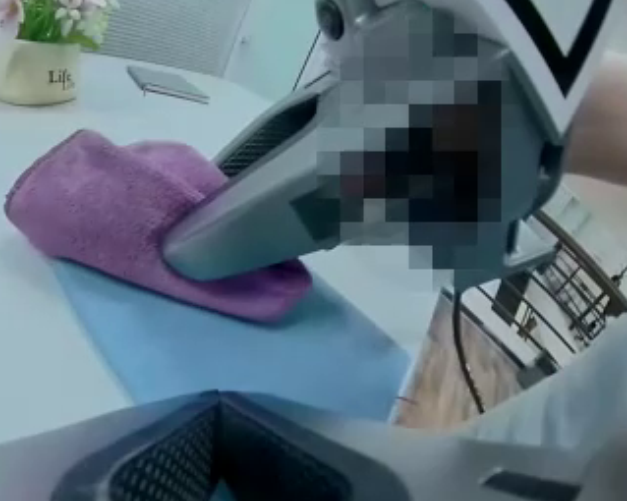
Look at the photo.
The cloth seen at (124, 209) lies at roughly 11.1 cm from the camera.
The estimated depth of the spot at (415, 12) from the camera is 10.1 cm.
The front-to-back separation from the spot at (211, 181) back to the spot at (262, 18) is 163.1 cm.
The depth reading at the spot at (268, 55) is 201.5 cm.
